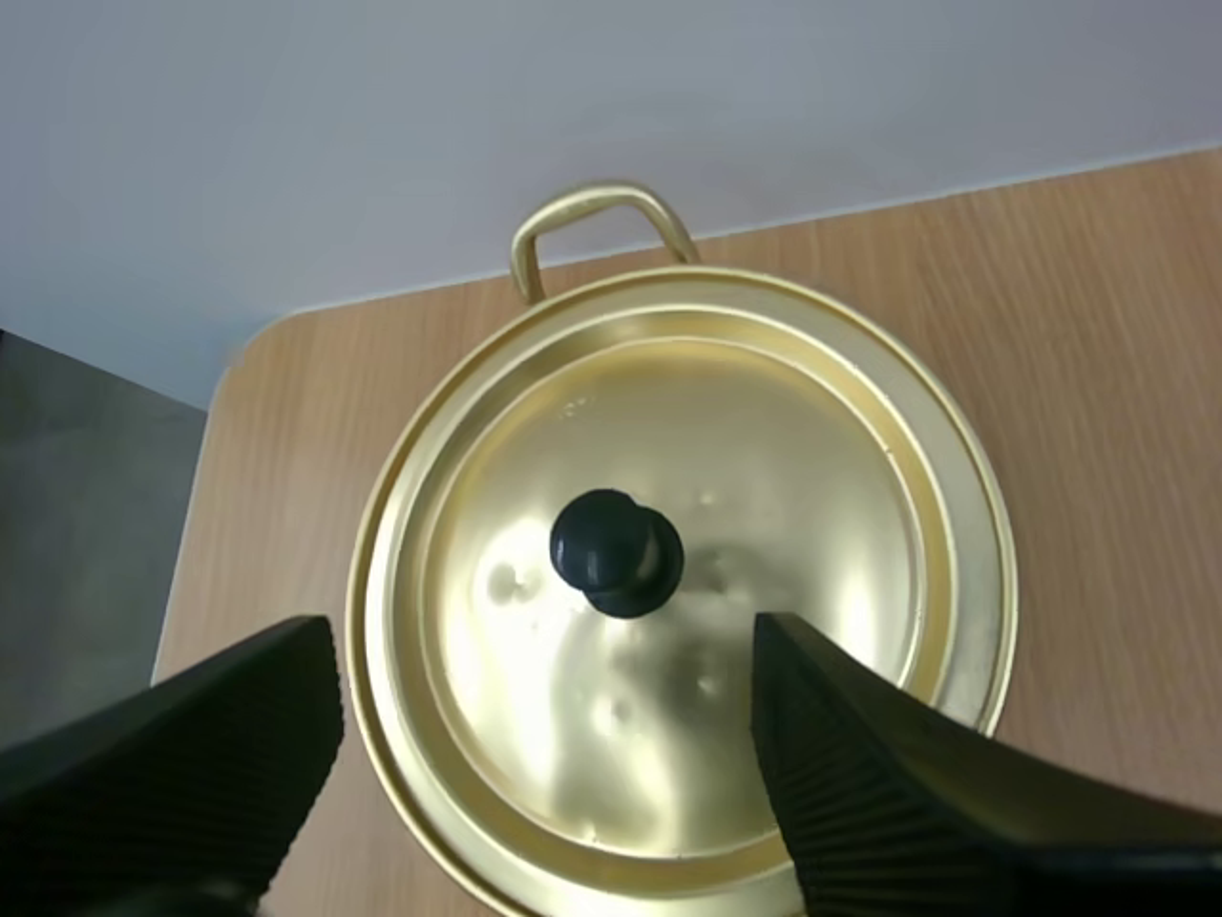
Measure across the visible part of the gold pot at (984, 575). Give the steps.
Physical span ≈ 17.0 cm
Edges: (348, 591), (1016, 591)
Span in pixels = 1016 - 348 = 668 px
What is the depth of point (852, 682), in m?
0.09
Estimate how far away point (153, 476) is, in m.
1.45
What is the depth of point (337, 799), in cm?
27.7
